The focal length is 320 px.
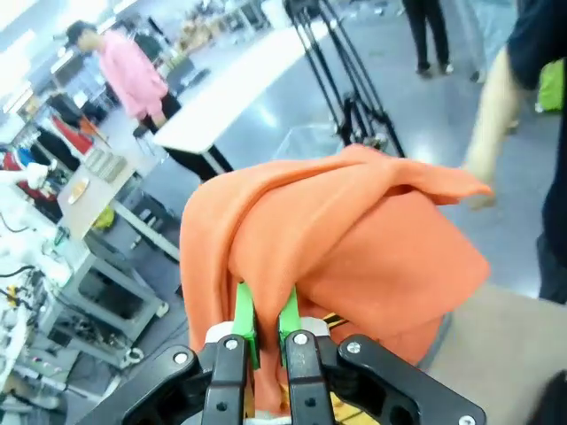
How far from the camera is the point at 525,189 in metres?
1.406

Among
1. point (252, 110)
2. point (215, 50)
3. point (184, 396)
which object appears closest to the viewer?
point (184, 396)

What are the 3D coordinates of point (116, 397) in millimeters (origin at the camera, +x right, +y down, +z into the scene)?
(-48, 51, 74)

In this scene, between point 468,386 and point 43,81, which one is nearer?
point 468,386

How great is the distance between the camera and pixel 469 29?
1.691 metres

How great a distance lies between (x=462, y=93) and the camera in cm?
205.9

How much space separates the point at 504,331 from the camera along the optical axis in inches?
16.82

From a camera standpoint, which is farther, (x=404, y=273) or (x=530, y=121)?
(x=530, y=121)

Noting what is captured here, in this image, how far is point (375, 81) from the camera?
266.6 cm

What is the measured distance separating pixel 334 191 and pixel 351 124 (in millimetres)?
1235

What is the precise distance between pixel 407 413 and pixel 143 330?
7.798ft

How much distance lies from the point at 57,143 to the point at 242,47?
285.0 centimetres

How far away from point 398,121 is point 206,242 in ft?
7.751

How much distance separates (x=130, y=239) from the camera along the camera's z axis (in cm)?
294.0

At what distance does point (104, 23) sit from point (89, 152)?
13.744 ft

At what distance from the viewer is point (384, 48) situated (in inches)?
117.49

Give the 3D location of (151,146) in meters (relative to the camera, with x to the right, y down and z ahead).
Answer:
(-1.729, -0.970, 3.927)

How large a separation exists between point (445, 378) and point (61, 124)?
383.4cm

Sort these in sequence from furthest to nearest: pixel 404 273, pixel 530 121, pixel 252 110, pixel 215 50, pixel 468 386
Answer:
1. pixel 215 50
2. pixel 252 110
3. pixel 530 121
4. pixel 468 386
5. pixel 404 273

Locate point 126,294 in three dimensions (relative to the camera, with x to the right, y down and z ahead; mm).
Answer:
(-1136, 537, 2114)

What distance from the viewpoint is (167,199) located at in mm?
3051

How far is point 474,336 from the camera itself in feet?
1.484

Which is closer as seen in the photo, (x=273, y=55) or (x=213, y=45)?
(x=273, y=55)
